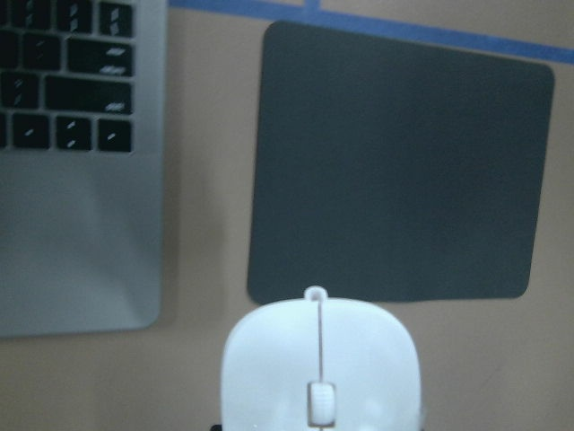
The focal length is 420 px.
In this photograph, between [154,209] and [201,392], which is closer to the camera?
[154,209]

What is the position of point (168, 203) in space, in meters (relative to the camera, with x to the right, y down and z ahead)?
(-0.067, -0.008, 0.236)

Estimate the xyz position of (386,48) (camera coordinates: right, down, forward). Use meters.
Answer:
(0.061, -0.104, 0.257)

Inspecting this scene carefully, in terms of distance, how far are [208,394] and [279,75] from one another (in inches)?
7.74

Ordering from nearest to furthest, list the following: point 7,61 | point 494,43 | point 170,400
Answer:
point 7,61
point 170,400
point 494,43

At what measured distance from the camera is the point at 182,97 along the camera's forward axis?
0.231 metres

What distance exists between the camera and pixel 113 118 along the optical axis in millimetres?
215

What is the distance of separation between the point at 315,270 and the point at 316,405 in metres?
0.149

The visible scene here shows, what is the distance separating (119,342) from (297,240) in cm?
11.9

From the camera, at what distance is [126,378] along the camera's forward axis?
242 mm

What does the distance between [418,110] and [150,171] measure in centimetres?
17.0

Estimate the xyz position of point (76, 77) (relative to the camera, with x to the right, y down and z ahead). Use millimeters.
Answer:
(-106, -70, 208)

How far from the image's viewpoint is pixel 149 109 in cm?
22.0

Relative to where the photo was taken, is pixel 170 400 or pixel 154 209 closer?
pixel 154 209

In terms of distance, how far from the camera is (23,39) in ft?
0.656

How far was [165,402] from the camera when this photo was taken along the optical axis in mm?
249

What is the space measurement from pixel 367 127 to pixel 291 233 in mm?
82

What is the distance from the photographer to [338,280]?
26.9 cm

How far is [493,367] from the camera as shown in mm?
311

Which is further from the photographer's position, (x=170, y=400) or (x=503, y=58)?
(x=503, y=58)

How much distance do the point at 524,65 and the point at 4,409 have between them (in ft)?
1.263

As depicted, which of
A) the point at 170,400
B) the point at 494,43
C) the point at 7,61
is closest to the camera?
the point at 7,61

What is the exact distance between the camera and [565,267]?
0.316 meters
